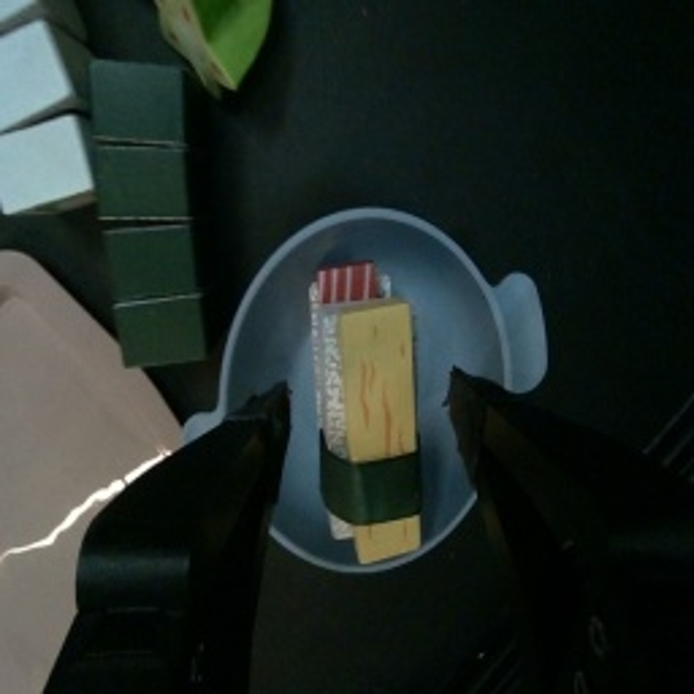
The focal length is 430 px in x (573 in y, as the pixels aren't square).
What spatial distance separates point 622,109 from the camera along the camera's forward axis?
8.52 inches

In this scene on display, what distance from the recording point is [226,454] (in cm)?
9.7

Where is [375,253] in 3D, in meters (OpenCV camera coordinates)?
(0.014, -0.033, 0.201)

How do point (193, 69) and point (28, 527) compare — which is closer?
point (193, 69)

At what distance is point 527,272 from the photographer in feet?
0.756

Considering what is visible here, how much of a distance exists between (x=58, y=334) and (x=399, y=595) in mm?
224

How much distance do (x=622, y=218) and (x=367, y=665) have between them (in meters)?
0.254

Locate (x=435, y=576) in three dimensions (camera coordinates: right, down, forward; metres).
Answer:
(0.056, 0.108, 0.268)

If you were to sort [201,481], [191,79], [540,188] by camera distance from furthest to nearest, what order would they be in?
[540,188], [191,79], [201,481]

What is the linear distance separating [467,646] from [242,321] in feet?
0.745

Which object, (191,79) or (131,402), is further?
(131,402)

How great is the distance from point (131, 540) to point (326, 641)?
0.762 ft

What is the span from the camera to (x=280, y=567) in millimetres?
257

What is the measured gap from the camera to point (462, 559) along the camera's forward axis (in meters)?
0.266

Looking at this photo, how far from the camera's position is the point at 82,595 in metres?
0.071

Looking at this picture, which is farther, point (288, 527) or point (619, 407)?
point (619, 407)

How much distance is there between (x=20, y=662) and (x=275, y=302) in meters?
0.229

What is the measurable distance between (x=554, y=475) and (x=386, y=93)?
166 mm

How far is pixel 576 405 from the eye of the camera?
9.83 inches

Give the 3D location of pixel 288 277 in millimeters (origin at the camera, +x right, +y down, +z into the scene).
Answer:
(-25, -23, 186)

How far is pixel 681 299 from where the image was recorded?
0.241 meters

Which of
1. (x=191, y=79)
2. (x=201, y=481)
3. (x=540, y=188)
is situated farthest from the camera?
(x=540, y=188)

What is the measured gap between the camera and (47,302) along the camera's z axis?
206 mm
